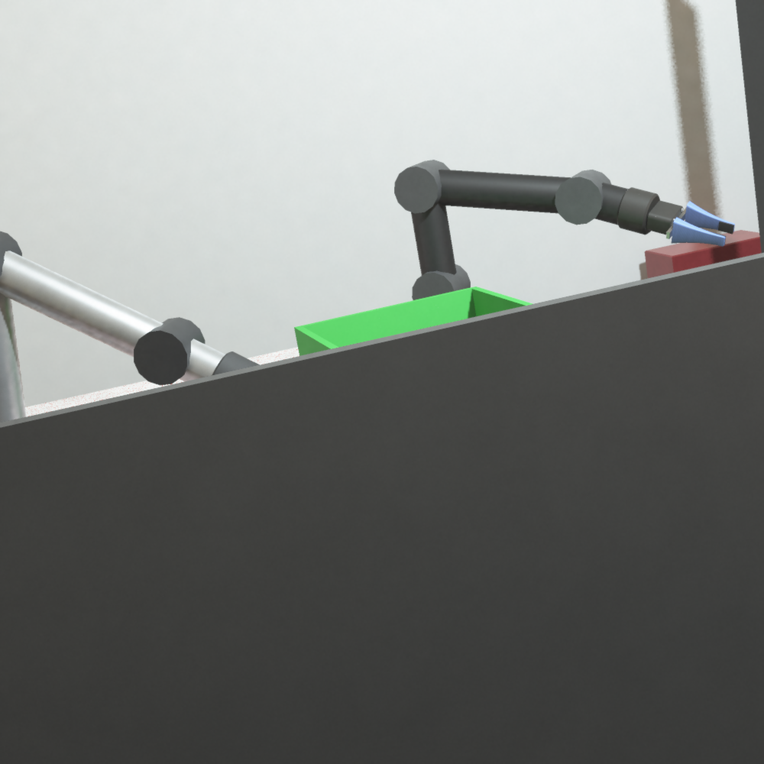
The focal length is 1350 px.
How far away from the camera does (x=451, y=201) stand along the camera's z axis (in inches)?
87.45

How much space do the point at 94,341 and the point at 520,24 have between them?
65.95 inches

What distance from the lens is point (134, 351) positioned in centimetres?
166.6

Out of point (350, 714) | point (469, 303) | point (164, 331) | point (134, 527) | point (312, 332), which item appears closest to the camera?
point (134, 527)

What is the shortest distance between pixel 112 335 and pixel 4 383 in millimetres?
157

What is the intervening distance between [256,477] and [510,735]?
375 mm

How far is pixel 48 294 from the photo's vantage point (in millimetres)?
1665

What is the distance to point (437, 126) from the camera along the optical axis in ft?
13.864

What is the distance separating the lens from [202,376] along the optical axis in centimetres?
166.6

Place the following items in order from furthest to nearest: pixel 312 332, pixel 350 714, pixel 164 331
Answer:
pixel 312 332, pixel 164 331, pixel 350 714

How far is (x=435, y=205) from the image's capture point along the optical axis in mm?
2227

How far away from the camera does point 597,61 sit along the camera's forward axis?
165.04 inches

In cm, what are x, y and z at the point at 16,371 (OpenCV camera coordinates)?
(-46.3, -1.3, 171.4)

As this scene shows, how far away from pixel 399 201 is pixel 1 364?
2.570 feet

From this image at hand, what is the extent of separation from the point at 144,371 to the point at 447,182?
2.428 ft

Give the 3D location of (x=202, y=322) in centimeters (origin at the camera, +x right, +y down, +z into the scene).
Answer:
(-57.6, -19.0, 435.1)

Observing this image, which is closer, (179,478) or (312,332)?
(179,478)

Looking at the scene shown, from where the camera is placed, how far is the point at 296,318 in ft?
14.289

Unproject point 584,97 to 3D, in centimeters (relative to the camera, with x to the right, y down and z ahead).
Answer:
(63.1, -88.6, 421.6)

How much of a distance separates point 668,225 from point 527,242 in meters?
2.223

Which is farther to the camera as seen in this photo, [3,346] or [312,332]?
[312,332]

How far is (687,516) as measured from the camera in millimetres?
1342
